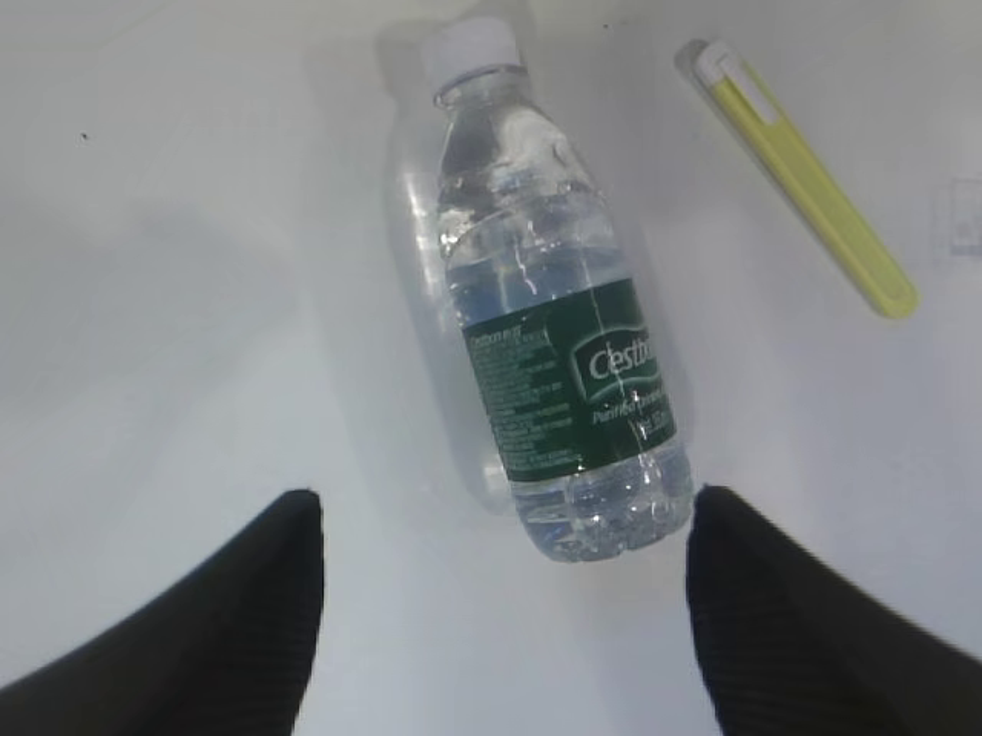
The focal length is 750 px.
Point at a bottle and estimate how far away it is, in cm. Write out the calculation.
Pixel: (550, 318)
Edges: (456, 314), (624, 261)
Span in the image = √((624 - 456)² + (314 - 261)²) = 176 px
True span ≈ 5.7 cm
Distance = focal length × true span / span in the image = 750 × 5.7 / 176 = 24.3 cm
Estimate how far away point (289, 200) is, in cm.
27.6
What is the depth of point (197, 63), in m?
0.27
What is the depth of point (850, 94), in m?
0.29
